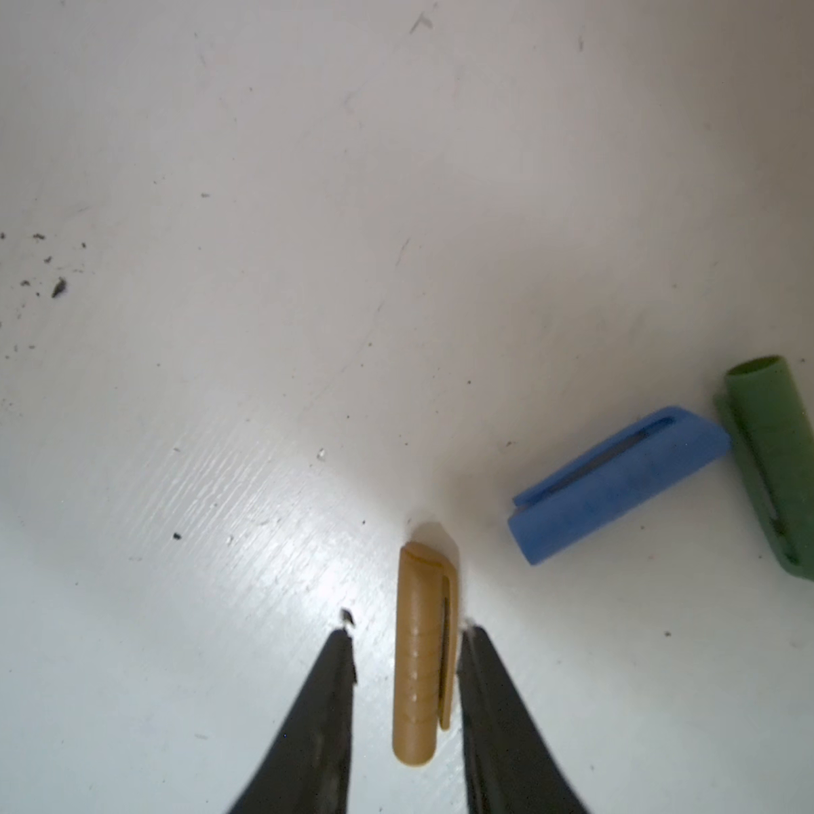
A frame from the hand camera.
Reading the photo left to right like a line of English text, do you come to the blue pen cap at (663,448) before or after the photo's centre?
Answer: After
Which direction should the blue pen cap at (663,448) be nudged, right or left, to bring it sideways toward the orange-brown pen cap at (427,574) in the picture?
Answer: Left
Compared with the blue pen cap at (663,448), does the orange-brown pen cap at (427,574) have more room between it and the photo's top edge?
Answer: Yes
